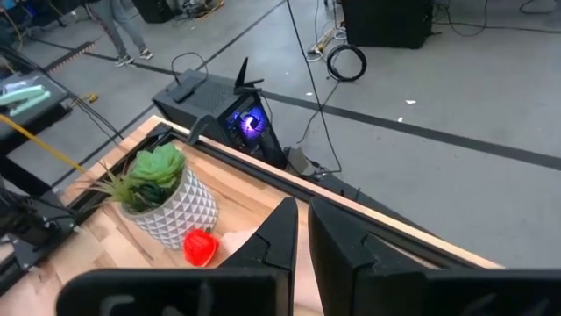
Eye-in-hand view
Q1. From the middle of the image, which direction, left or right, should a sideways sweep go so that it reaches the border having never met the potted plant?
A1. Right

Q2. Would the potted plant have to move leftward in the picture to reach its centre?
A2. No

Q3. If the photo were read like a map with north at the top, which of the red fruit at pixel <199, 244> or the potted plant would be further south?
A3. The red fruit

